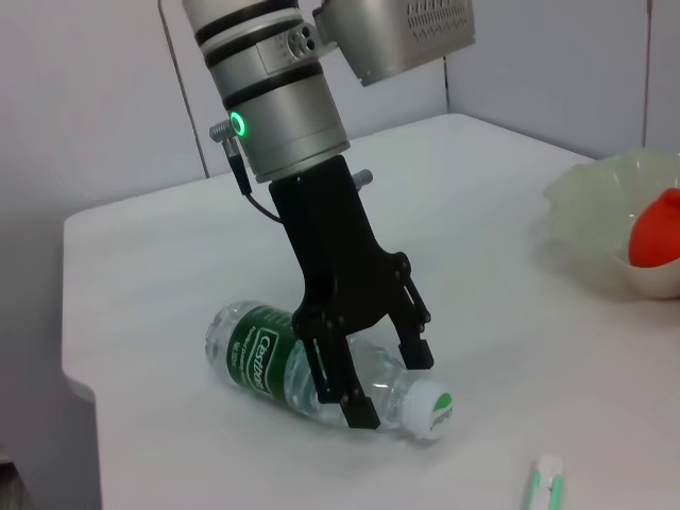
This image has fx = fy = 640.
1. How far is the fruit plate from me, looking through this camera, in centimetres? Answer in JSON.
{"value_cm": 58.1}
2. Point to a white cap. Answer in JSON.
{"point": [430, 408]}
3. Which object lies further away from the lens, the spot at (333,180) or the spot at (293,443)? Answer in JSON.
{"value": "spot at (293,443)"}
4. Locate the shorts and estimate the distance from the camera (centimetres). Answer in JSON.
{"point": null, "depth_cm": null}
